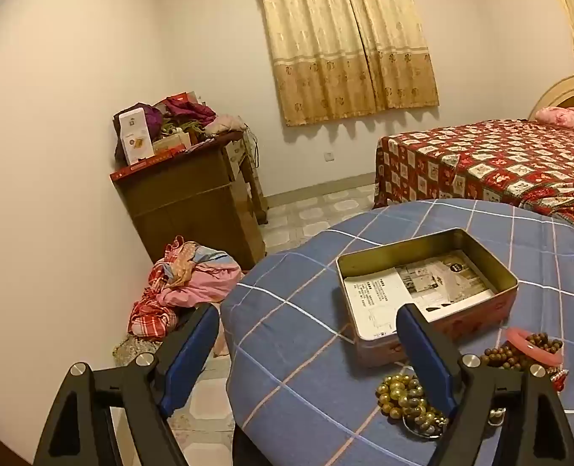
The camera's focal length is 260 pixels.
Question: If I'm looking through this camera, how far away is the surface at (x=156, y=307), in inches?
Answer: 39.0 inches.

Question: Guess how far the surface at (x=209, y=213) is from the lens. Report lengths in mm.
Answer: 1219 millimeters.

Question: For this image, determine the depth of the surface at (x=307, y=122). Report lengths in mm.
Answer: 2098 millimeters.

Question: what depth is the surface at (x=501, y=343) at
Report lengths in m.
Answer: 0.190 meters.

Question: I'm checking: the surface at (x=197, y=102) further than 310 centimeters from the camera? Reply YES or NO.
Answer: NO.

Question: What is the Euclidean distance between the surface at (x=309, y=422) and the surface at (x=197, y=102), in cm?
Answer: 206.6 centimeters.

